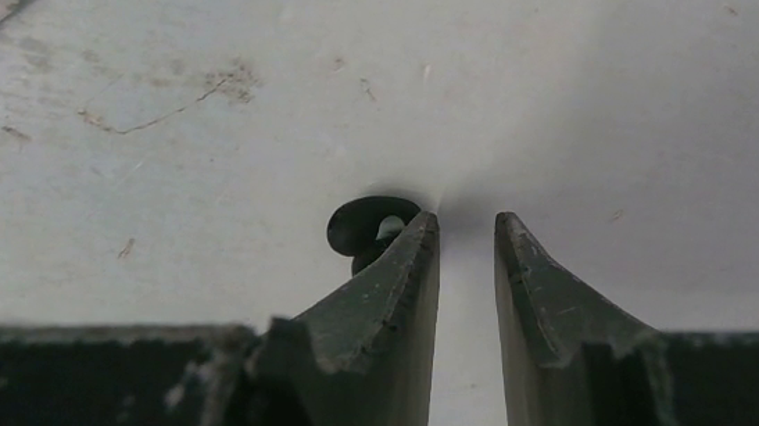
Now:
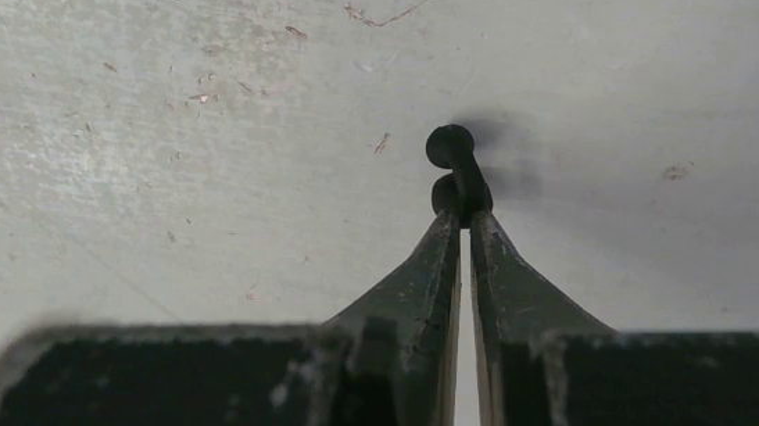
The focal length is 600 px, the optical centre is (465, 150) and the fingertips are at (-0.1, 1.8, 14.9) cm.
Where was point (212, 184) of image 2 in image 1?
out of view
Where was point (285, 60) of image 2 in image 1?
[1, 162]
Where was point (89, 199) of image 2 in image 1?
out of view
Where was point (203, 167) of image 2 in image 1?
out of view
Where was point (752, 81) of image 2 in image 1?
[489, 197]
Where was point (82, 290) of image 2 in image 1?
out of view
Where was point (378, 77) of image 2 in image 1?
[120, 183]
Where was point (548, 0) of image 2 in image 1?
[305, 121]
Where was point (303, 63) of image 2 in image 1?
[26, 166]
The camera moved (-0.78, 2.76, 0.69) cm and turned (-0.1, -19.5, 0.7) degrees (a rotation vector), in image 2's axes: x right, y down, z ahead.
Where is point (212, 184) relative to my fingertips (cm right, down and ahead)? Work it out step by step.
Match in image 1: out of view, so can't triangulate
Estimated depth ≈ 18.6 cm
Right of the camera = (x − centre x) × depth ÷ focal length = (212 − 465) × 18.6 ÷ 600 = -7.8 cm
Down from the camera = (y − centre y) × depth ÷ focal length = (184 − 150) × 18.6 ÷ 600 = 1.1 cm
From the fingertips = (right, down, depth) − fingertips = (-7.8, 1.1, 18.6) − (-0.1, 1.8, 14.9) = (-7.7, -0.7, 3.7) cm
Is that point where the fingertips would close? no
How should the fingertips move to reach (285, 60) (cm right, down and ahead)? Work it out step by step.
Match in image 1: (1, 162)
Lens distortion: small
Without the rotation = (1, 162) rotated by (0.1, 19.5, -0.7) degrees = (268, 163)
Shift in y = 163 − 60 = 103 px
Pixels from centre = 163 − 150 = 13 px
Depth = (focal length × move down − pixels from centre × move ahead) ÷ shift = (600 × 2.76 − 13 × 0.69) ÷ 103 = (1656 − 8.97) ÷ 103 = 1647.03 ÷ 103 = 16.0 cm
Right of the camera = (x − centre x) × depth ÷ focal length = (285 − 465) × 16.0 ÷ 600 = -4.8 cm
Down from the camera = (y − centre y) × depth ÷ focal length = (60 − 150) × 16.0 ÷ 600 = -2.4 cm
From the fingertips = (right, down, depth) − fingertips = (-4.8, -2.4, 16.0) − (-0.1, 1.8, 14.9) = (-4.7, -4.2, 1.1) cm
Is that point where the fingertips would close? no
